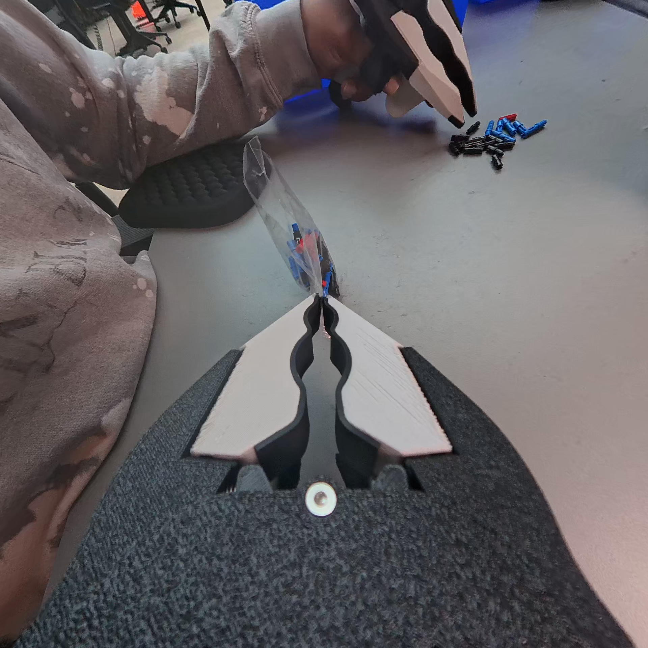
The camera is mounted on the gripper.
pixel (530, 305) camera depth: 17.4 cm
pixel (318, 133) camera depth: 33.3 cm
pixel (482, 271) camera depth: 19.3 cm
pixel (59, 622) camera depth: 4.1 cm
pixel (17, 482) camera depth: 15.0 cm
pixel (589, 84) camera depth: 26.6 cm
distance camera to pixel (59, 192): 21.7 cm
